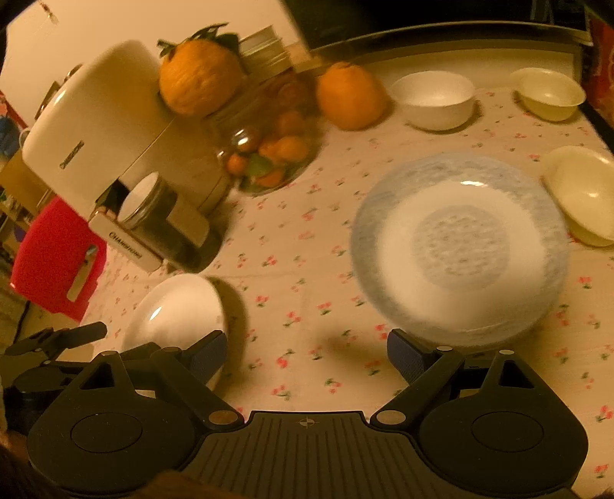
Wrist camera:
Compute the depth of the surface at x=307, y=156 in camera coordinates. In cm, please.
35 centimeters or so.
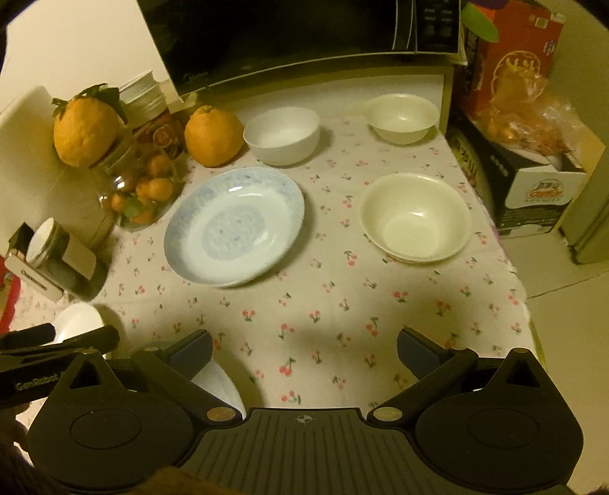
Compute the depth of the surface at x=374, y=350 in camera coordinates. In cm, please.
24 centimeters or so.
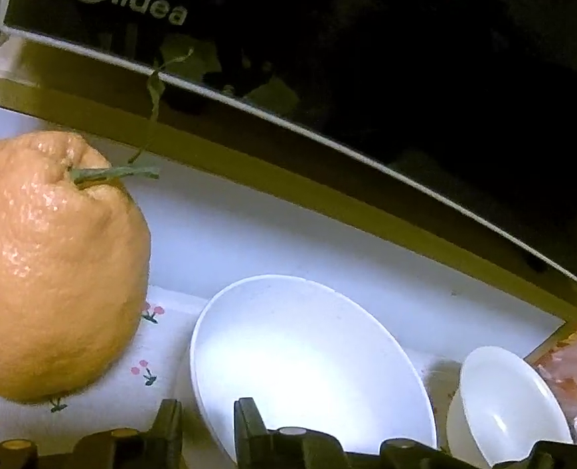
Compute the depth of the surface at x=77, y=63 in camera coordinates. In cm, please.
21 centimeters or so.
